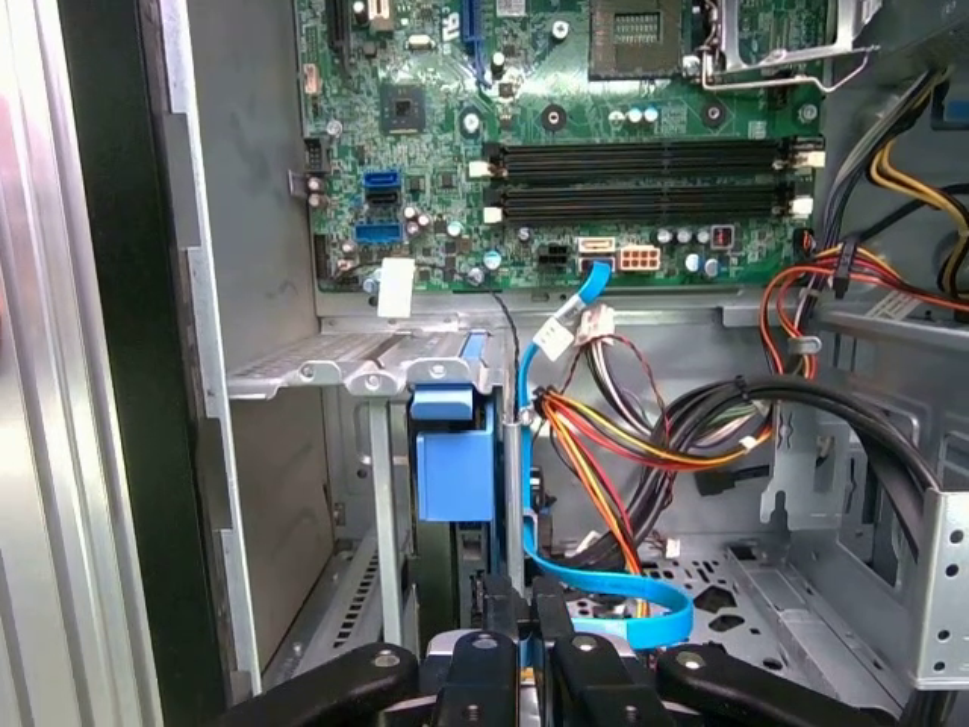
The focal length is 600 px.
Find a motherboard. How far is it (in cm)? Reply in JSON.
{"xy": [506, 144], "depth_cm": 28.3}
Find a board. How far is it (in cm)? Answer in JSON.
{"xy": [439, 84], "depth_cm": 28.4}
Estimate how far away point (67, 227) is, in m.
0.319
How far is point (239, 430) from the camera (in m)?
0.222
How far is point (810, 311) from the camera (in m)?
0.281
